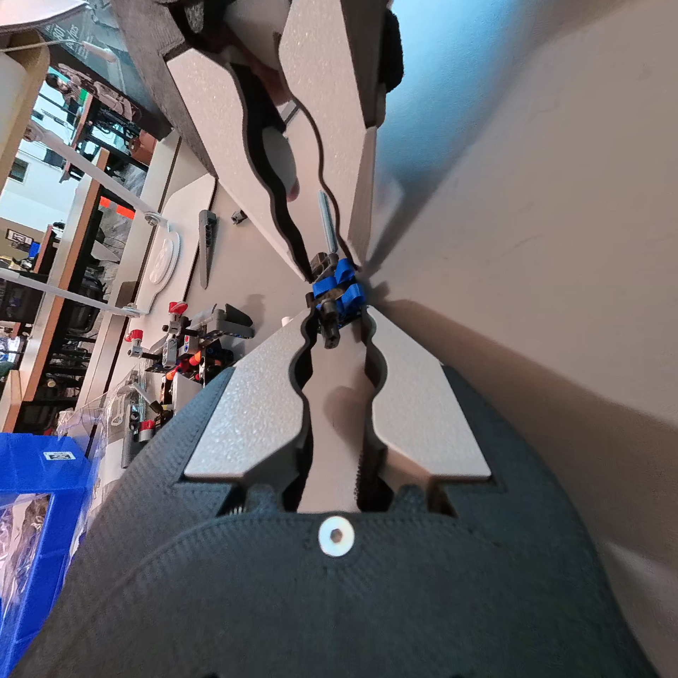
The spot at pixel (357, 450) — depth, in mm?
Somewhere near 143 millimetres.

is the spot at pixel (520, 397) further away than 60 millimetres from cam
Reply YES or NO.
YES

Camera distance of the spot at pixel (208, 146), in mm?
123 millimetres or so.

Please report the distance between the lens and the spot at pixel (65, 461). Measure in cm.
I'd estimate 39.4 centimetres.

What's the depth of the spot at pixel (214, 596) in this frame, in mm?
Around 43 millimetres.

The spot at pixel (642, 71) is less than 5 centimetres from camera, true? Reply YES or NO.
NO

